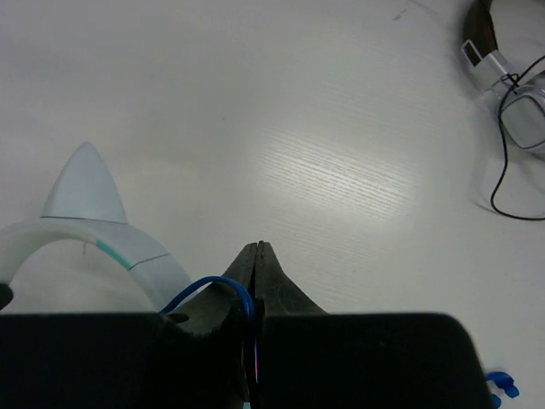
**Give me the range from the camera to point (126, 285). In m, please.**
0.316 metres.

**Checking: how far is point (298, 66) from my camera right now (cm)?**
35.3 centimetres.

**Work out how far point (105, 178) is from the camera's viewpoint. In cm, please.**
19.0 centimetres.

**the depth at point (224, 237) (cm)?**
32.9 centimetres.

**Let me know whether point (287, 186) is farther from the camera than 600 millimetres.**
No.

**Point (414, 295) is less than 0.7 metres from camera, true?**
Yes.

